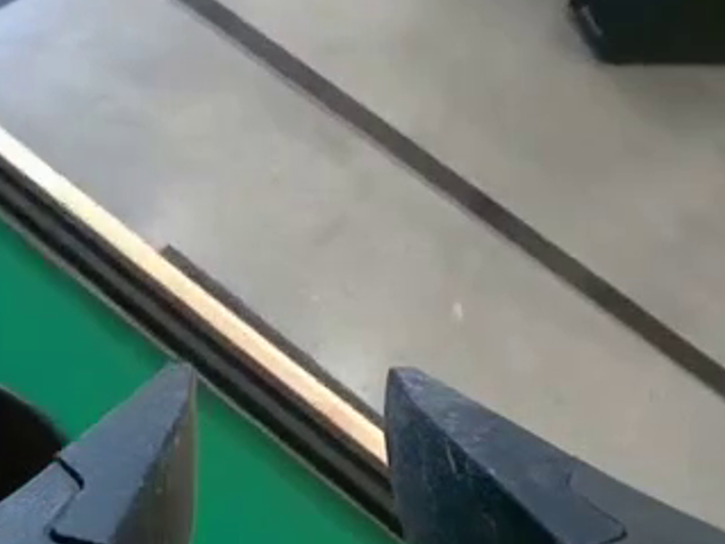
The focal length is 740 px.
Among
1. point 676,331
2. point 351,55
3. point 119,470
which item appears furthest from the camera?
point 351,55

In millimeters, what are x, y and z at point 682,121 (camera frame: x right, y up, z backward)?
(859, 409, -2187)

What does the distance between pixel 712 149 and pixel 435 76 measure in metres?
0.79

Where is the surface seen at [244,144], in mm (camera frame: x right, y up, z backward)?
(-264, 282, -1629)

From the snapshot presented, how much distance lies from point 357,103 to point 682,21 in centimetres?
95.1

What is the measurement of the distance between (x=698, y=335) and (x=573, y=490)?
1840mm

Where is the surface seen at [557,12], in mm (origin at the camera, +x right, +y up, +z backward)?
(558, 757, -2290)

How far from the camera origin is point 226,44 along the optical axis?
1791 mm

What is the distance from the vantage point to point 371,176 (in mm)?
1700

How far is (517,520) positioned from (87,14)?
1.87 meters

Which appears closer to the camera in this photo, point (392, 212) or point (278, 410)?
point (278, 410)

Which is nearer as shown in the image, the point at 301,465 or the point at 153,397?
the point at 153,397

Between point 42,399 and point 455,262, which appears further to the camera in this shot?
point 455,262

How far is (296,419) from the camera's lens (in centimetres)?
39.1

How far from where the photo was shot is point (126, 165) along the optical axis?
4.885 feet

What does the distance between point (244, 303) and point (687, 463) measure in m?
0.92

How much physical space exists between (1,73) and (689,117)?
1.81 m

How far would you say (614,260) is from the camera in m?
1.81

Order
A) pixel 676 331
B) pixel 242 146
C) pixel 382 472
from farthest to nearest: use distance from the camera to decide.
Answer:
1. pixel 676 331
2. pixel 242 146
3. pixel 382 472

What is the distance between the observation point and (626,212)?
1.91 metres

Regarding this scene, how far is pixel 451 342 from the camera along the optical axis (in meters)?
1.52

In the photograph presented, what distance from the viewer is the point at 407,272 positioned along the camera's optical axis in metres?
1.58

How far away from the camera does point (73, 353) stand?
37.9 cm
